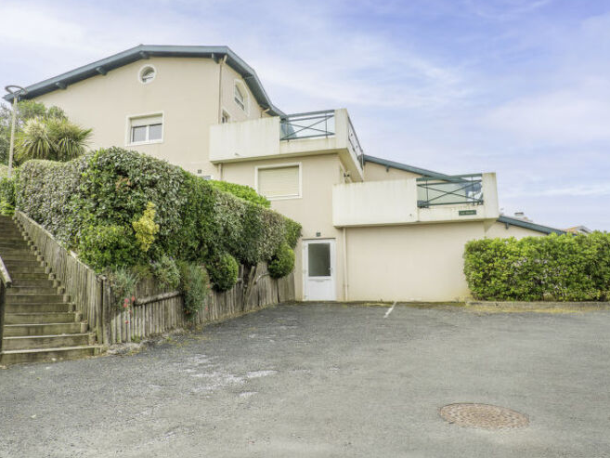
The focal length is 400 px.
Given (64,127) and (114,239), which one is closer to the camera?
(114,239)

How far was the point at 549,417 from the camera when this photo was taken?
3.66 metres

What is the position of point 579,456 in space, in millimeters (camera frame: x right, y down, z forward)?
(1858, 1541, 2836)

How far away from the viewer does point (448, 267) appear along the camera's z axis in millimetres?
15556

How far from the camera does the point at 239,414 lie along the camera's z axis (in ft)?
12.0

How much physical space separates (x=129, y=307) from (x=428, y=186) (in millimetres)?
12186

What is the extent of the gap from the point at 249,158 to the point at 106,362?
468 inches

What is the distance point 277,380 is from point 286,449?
197cm

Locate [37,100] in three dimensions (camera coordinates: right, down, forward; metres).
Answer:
(-13.32, -6.38, 19.47)

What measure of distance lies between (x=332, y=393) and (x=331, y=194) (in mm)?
12378

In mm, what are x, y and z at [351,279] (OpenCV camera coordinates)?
(1843, 2006, 16305)

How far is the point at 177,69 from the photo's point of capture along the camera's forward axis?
1762 cm

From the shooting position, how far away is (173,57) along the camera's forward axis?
17.7m

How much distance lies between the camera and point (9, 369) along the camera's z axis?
5081mm

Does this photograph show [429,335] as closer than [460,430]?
No

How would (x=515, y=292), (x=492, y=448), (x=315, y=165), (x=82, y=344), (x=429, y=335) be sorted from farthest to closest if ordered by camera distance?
1. (x=315, y=165)
2. (x=515, y=292)
3. (x=429, y=335)
4. (x=82, y=344)
5. (x=492, y=448)

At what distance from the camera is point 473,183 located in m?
15.3

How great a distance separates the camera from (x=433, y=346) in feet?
23.2

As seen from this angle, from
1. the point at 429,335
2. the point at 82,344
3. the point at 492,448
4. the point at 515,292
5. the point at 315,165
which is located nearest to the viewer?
the point at 492,448

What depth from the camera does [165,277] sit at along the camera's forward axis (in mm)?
7670

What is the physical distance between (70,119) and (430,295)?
1786cm

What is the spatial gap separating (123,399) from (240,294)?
288 inches

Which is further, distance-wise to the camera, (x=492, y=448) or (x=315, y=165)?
(x=315, y=165)
